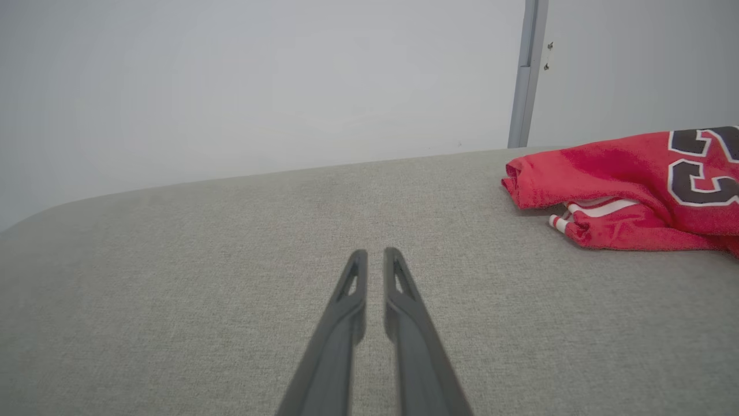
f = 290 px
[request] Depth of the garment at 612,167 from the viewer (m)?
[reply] 0.268 m
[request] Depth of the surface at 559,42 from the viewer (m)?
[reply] 0.570 m
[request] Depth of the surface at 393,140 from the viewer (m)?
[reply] 0.631 m
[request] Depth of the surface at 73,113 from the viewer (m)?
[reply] 0.605 m
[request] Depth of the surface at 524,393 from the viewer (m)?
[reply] 0.159 m
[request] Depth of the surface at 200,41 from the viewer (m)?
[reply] 0.536 m
